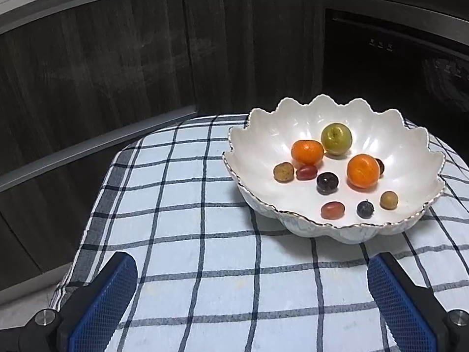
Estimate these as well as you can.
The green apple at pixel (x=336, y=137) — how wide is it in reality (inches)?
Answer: 1.9 in
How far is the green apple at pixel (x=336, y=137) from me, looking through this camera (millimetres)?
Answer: 428 mm
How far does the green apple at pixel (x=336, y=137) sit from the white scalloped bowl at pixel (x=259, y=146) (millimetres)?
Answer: 113 mm
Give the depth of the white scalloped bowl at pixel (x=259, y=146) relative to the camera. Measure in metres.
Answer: 0.438 m
